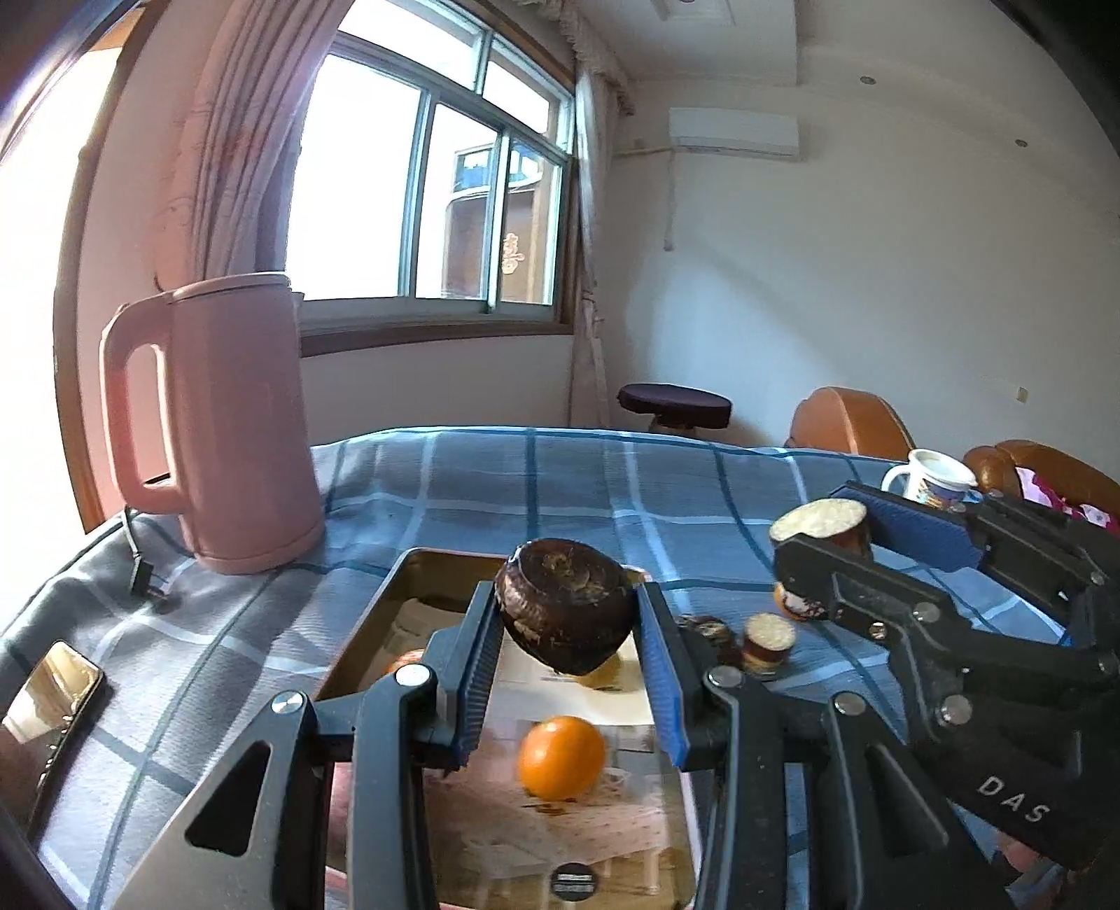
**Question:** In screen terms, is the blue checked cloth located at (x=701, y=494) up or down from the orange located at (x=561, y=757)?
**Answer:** up

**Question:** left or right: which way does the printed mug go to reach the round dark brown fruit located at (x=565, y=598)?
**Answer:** left

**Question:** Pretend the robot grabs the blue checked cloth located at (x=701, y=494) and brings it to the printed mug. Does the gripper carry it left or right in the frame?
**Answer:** right

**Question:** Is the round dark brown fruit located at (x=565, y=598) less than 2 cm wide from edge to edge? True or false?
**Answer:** false

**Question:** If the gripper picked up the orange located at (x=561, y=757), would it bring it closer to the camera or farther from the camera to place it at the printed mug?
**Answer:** farther

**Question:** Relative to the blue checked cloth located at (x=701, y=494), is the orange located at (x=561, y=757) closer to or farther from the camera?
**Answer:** closer

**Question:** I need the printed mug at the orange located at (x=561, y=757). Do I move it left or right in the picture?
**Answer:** left

